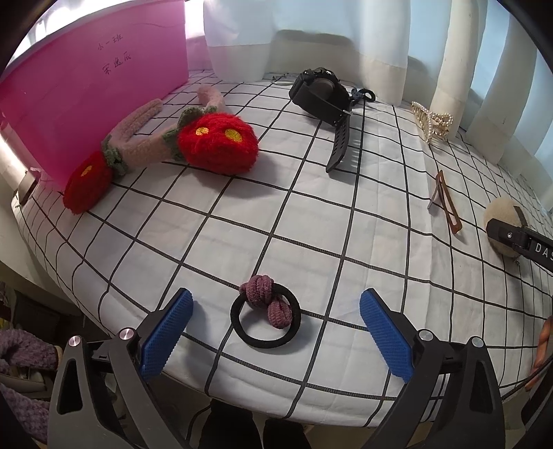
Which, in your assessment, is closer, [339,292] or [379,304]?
[379,304]

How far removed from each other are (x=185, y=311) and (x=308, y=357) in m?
0.069

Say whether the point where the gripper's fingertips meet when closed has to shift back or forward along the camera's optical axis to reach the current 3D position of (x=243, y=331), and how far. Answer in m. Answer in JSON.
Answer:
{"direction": "back", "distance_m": 0.029}

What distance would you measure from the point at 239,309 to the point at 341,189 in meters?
0.113

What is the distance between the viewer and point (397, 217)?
143mm

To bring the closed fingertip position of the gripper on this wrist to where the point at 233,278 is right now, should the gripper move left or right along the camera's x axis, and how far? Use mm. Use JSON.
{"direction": "left", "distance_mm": 26}

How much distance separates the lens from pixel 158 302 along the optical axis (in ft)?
0.364

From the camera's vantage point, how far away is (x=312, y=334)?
104mm

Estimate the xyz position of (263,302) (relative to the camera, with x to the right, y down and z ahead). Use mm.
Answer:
(-7, 35, 103)

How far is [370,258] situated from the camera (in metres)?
0.127

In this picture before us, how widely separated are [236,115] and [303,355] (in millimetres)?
238

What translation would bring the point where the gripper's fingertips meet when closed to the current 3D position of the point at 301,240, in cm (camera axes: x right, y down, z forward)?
(1.6, -2.9, 0.3)

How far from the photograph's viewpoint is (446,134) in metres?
0.199

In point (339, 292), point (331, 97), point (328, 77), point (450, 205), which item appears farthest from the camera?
point (331, 97)

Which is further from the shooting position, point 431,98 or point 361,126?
point 431,98

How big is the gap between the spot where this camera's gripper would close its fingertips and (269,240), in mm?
30

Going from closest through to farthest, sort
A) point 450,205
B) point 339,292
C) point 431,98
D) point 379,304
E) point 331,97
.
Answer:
point 379,304 → point 339,292 → point 450,205 → point 331,97 → point 431,98

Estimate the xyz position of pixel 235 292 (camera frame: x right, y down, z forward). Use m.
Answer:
(-0.024, 0.035, 0.117)

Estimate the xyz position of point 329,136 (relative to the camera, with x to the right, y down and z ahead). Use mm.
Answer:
(52, -94, 193)

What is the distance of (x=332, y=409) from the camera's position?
82 mm

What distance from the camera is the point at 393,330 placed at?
2.79 inches

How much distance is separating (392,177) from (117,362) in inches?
8.56

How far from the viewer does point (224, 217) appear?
0.143 meters

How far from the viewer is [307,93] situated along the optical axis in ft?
0.571

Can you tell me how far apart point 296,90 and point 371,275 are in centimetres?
18.5

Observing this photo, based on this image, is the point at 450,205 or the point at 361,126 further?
the point at 361,126

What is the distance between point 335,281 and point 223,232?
0.078m
